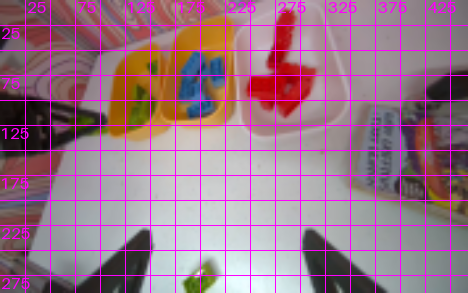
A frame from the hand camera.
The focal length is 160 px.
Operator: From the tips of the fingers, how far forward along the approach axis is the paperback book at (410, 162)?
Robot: 118 mm.
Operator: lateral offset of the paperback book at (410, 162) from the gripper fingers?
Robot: Right by 244 mm.
